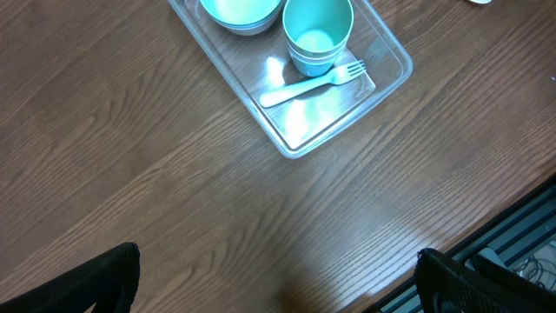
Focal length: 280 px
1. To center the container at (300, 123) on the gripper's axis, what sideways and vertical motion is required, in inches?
It's 1.2 inches to the right and 2.7 inches down in the gripper's frame.
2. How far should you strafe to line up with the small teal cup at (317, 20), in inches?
I'd say 1.9 inches to the right.
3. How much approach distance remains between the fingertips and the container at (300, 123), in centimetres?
33.3 centimetres more.
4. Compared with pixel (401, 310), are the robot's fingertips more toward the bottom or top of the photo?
The robot's fingertips are nearer the top of the photo than pixel (401, 310).
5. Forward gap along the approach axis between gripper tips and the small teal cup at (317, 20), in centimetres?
Close to 32.6 centimetres.
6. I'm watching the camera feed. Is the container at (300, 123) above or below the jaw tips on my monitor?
In the frame, the container at (300, 123) is above the jaw tips.
